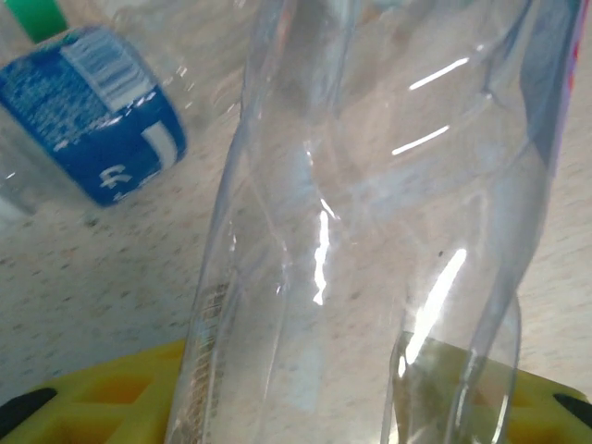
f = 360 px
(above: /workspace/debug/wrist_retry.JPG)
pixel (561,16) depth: 29 cm
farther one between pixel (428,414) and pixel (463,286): Pixel (463,286)
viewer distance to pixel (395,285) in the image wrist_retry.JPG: 19 cm
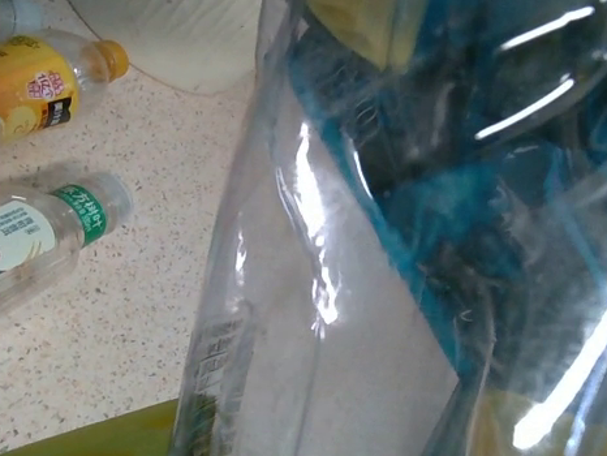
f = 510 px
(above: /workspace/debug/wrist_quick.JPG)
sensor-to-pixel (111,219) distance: 33 cm
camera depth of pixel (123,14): 45 cm
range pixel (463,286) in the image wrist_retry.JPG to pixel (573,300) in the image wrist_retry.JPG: 7 cm
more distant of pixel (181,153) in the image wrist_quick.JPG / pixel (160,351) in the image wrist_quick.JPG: Pixel (181,153) in the image wrist_quick.JPG
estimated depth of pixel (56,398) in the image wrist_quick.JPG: 30 cm
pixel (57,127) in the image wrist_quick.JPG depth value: 36 cm
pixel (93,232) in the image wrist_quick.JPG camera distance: 32 cm
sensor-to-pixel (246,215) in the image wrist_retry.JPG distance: 19 cm
